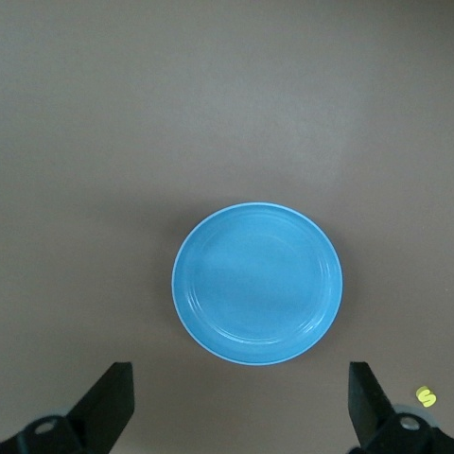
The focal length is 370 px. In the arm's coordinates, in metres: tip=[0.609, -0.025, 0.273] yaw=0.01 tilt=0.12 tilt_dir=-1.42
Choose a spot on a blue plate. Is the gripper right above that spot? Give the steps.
Blue plate: at (256, 278)
Going straight down, the gripper lands at: (252, 236)
Error right in the image ≈ 0.004 m
Error up in the image ≈ -0.052 m
Image right, in the arm's axes = (cos(yaw), sin(yaw)) = (cos(0.01), sin(0.01)) = (1.000, 0.010)
Image up, in the arm's axes = (-sin(yaw), cos(yaw)) = (-0.010, 1.000)
Move = error right × image right + error up × image up = 0.004 × (1.000, 0.010) + (-0.052) × (-0.010, 1.000) = (0.005, -0.052) m
Goal = tip + move = (0.609, -0.025) + (0.005, -0.052) = (0.614, -0.077) m
Distance to move = √(0.005² + (-0.052)²) = 0.052 m
Lined up (within 0.02 m)? 0.052 ≥ 0.02, so no
